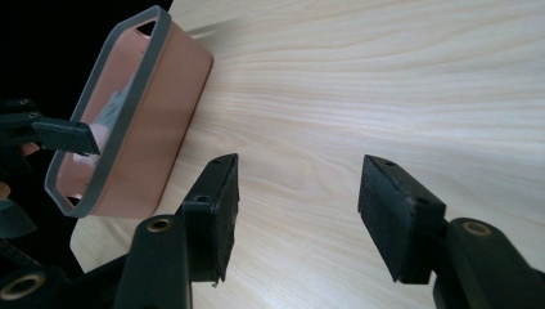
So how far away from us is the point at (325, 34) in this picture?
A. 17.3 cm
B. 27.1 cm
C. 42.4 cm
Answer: B. 27.1 cm
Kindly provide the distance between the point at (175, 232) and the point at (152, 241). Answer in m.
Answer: 0.005 m
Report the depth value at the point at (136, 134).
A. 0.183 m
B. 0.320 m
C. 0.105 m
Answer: B. 0.320 m
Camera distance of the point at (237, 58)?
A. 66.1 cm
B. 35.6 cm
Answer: B. 35.6 cm
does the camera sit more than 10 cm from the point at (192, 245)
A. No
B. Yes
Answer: A. No
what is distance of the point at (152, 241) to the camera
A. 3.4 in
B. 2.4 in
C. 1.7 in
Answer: B. 2.4 in
